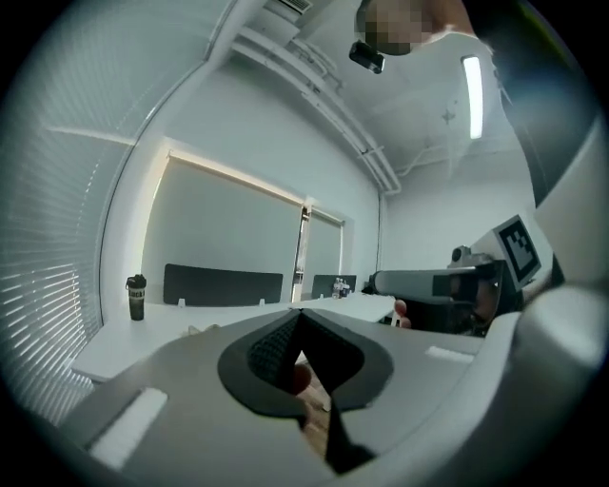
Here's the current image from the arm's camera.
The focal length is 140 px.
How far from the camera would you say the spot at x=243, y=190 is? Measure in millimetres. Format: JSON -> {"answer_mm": 1094}
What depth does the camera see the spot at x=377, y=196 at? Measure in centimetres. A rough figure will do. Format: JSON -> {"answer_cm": 264}
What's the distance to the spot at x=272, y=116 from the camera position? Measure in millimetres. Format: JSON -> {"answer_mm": 1144}
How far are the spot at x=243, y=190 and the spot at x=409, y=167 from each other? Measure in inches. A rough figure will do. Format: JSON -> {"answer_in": 121}
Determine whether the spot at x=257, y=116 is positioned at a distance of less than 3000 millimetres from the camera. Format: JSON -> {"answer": true}
